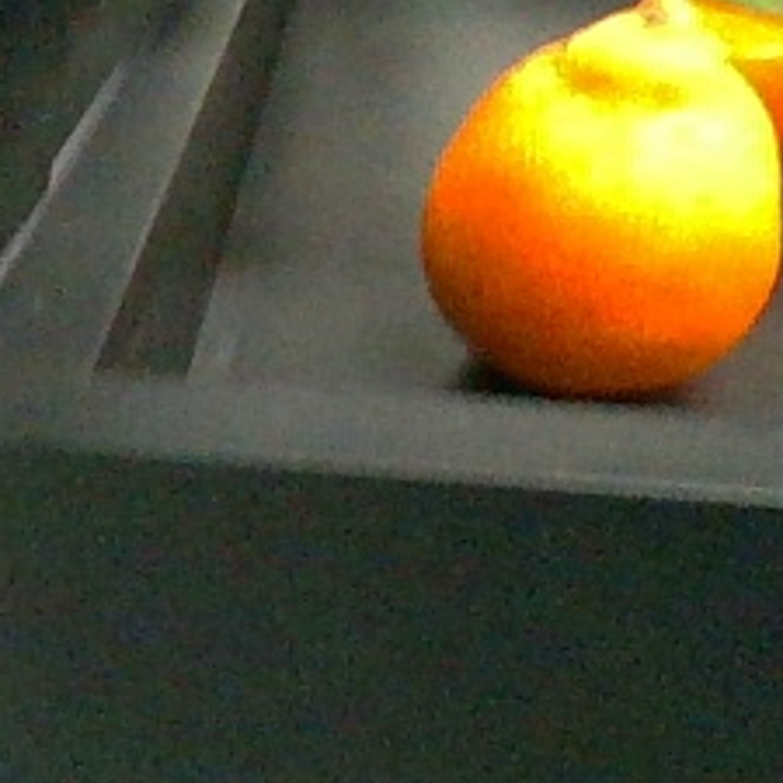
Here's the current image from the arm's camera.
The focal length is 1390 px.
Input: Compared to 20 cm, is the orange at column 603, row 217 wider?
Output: no
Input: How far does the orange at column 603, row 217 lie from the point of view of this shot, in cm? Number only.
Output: 30
